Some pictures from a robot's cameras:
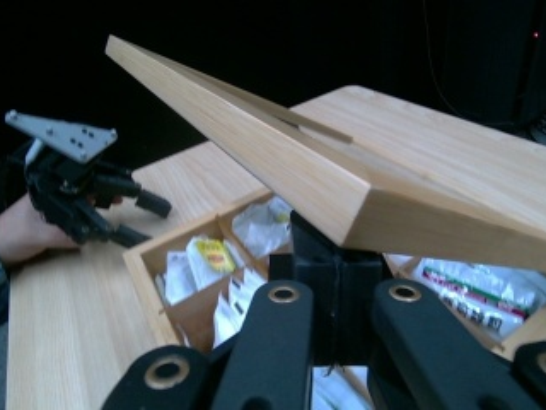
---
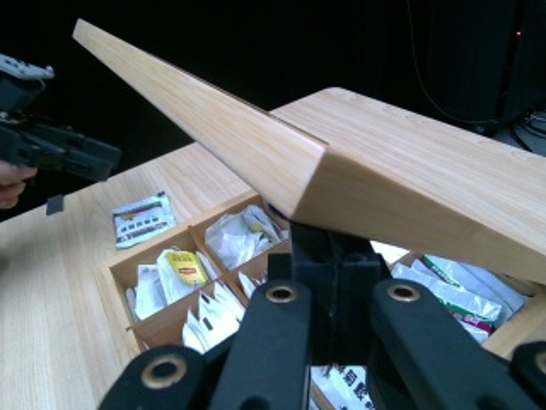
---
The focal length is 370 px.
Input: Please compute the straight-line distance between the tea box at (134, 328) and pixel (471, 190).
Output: ~14.2 inches
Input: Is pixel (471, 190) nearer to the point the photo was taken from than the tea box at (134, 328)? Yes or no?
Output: No.
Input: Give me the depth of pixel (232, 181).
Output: Roughly 19.3 inches.
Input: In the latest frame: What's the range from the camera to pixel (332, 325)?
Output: That's 3.1 inches.
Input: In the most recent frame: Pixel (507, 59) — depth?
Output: The depth is 56.2 inches.
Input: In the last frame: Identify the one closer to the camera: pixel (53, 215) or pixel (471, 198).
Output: Pretty sure it's pixel (471, 198).
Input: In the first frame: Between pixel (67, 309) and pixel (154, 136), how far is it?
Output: Around 32.5 inches.
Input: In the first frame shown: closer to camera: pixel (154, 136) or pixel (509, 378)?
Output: Pretty sure it's pixel (509, 378).
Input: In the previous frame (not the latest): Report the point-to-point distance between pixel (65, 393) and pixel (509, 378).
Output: They're about 13.1 inches apart.
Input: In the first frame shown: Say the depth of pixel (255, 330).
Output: It's 2.4 inches away.
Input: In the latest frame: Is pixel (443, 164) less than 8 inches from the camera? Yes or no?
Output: No.
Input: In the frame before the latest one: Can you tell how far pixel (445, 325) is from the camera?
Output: It's about 2.4 inches away.
